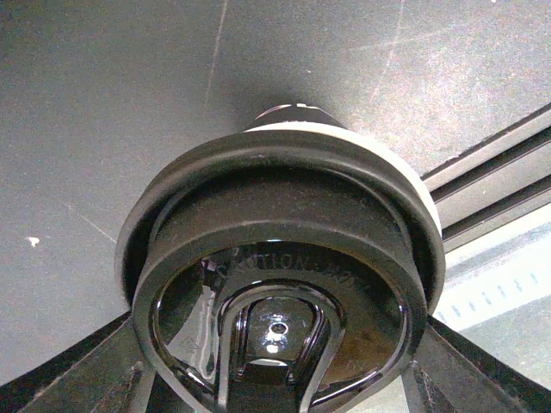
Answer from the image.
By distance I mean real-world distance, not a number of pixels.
From pixel (424, 51) to pixel (457, 166) it is 7.0 cm.
The z-distance from the camera to pixel (353, 322) is 8.1 cm.
The camera is separated from pixel (407, 247) by 8.1 cm.
The distance from pixel (199, 335) to pixel (455, 92) is 17.8 cm.
Looking through the camera, pixel (27, 264) is about 25.1 cm away.
Taking pixel (199, 335) as the reference, pixel (424, 51) is farther away by 8.7 cm.
The depth of pixel (455, 92) is 18.1 cm.
